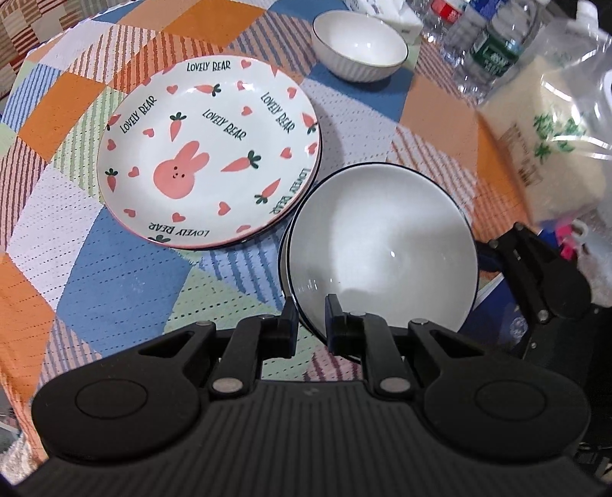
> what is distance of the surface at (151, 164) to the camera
9.0in
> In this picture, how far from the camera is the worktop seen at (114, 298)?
8.5in
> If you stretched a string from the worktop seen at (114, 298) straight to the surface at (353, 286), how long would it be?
8.4in
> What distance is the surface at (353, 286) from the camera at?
7.1in
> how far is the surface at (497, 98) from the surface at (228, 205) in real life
15.0in
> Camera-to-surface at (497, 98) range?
12.1in
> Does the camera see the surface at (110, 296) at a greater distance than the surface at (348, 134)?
no
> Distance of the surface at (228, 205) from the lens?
9.1in
